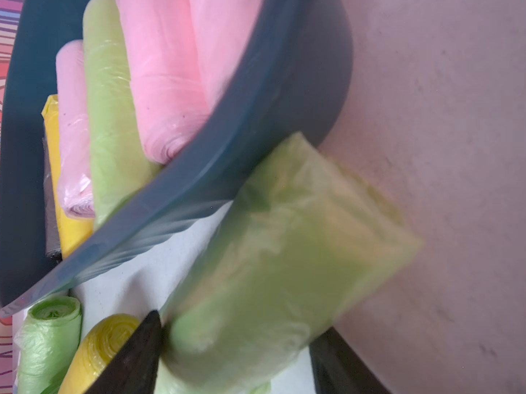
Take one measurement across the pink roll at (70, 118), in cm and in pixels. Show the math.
Physical size: about 13.1 cm
Opposite edges: (65, 44), (77, 218)
Size in pixels = sqrt((77 - 65)^2 + (218 - 44)^2) = 174 px
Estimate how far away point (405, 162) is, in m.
0.09
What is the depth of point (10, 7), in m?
0.29
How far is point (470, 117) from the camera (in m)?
0.08
